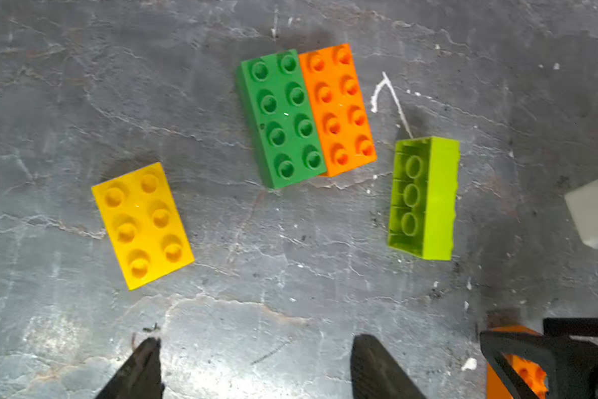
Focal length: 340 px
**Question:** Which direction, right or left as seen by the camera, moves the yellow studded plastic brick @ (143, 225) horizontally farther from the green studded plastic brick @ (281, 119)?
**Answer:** left

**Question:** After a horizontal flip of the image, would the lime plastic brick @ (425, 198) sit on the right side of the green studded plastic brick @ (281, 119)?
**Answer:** no

